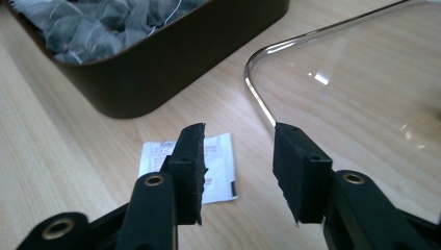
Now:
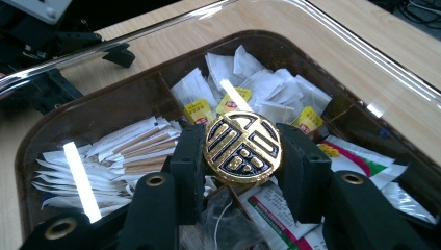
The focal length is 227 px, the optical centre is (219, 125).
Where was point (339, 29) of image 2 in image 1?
out of view
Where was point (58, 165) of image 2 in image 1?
out of view
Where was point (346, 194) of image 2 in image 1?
on the gripper
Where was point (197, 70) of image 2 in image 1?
out of view
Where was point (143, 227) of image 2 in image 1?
on the gripper
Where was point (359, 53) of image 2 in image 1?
out of view
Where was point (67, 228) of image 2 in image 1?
on the gripper
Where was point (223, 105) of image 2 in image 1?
out of view
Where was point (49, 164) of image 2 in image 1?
out of view
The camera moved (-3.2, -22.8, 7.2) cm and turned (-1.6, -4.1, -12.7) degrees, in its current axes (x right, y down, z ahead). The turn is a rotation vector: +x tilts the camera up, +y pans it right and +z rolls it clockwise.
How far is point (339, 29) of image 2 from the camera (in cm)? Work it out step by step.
Match in image 1: out of view, so can't triangulate
Depth by eye ~ 32.9 cm
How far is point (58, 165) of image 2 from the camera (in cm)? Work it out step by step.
Match in image 1: out of view, so can't triangulate
Depth by eye ~ 18.3 cm
